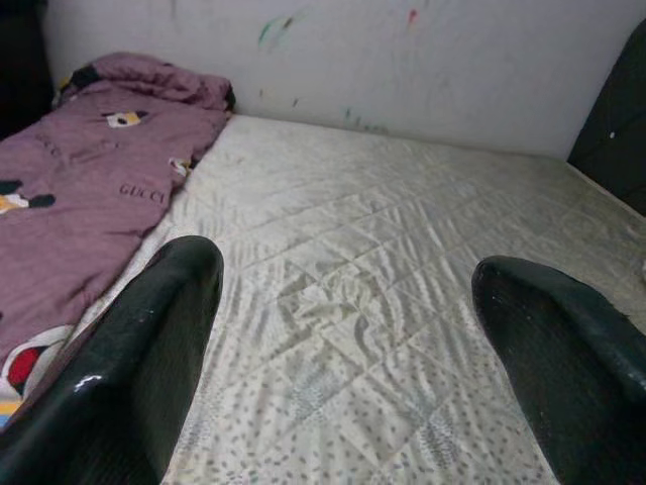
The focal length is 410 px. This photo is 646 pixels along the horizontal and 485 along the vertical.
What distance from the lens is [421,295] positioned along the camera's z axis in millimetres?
722

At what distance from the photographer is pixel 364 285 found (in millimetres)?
723

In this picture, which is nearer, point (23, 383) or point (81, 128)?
point (23, 383)

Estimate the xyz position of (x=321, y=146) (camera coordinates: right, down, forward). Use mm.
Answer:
(-16, -291, 1257)

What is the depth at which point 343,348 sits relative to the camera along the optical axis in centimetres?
59.5

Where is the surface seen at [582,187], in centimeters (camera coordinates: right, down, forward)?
(82.9, -17.3, 132.3)

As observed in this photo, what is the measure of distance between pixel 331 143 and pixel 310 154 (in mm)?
121

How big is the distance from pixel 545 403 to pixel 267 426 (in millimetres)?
455

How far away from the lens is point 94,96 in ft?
3.920

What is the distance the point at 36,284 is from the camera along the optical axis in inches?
22.92

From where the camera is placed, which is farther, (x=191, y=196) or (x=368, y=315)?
(x=191, y=196)

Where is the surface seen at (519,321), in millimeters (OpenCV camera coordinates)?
(39, 16, 83)

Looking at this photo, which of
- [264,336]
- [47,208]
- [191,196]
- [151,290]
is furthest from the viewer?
[191,196]

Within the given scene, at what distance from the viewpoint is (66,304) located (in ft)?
1.836

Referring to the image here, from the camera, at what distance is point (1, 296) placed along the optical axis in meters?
0.558

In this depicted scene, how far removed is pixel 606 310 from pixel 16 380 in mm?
568

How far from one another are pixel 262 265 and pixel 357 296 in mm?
176

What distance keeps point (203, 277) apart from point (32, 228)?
76.4 centimetres

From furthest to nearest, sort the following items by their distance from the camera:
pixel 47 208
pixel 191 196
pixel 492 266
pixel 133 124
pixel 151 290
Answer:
pixel 133 124 → pixel 191 196 → pixel 47 208 → pixel 492 266 → pixel 151 290

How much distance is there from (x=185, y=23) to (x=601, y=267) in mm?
1317

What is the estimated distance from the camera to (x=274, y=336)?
595mm

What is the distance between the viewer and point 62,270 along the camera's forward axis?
613 mm

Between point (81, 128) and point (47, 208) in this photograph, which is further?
point (81, 128)
